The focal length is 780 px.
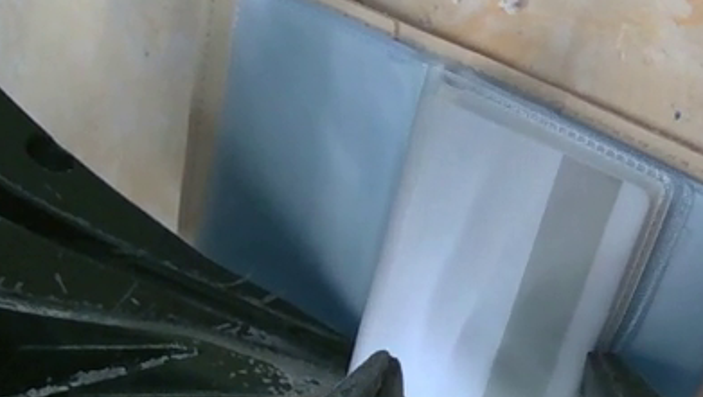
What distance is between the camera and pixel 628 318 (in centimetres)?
13.9

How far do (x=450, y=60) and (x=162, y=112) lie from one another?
10.6 centimetres

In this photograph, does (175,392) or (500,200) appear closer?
(500,200)

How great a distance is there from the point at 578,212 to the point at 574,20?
3.7cm

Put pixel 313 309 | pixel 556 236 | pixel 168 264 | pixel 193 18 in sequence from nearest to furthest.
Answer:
pixel 556 236
pixel 168 264
pixel 313 309
pixel 193 18

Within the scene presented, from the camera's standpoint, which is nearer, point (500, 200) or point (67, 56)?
point (500, 200)

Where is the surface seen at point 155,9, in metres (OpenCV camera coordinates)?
(-0.053, -0.053, 0.241)

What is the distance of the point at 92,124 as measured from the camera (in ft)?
0.891

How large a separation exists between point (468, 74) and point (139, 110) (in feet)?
0.408

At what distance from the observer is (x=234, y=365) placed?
182 mm

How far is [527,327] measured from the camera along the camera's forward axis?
0.499 ft

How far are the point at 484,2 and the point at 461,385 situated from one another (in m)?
0.081

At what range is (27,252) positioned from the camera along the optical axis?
161 mm

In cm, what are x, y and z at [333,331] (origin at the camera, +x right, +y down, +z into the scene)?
(-0.4, 3.2, 19.1)

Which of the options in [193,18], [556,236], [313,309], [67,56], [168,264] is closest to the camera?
[556,236]

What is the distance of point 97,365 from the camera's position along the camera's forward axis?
0.182 metres

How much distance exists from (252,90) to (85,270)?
6.9 centimetres

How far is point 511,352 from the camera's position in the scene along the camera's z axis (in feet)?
0.508

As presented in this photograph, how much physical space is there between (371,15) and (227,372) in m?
0.088

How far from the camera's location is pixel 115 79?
259 mm

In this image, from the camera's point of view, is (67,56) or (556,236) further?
(67,56)

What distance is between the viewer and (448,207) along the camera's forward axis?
16.2cm

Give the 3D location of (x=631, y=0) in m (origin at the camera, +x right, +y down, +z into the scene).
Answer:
(0.051, -0.037, 0.139)
